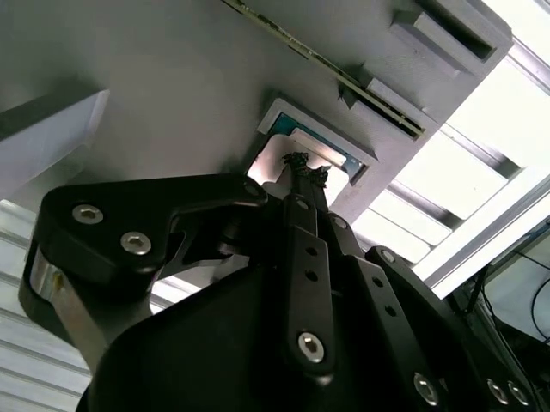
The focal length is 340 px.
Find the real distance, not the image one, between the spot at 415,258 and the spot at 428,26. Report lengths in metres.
0.140 metres.
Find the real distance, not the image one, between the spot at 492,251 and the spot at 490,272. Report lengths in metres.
1.130 metres.
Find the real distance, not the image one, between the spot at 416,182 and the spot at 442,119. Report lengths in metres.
0.038 metres.
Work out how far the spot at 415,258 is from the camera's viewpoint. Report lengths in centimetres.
21.4 centimetres.
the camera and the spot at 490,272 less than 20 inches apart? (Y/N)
N.
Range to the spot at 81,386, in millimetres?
306 millimetres.
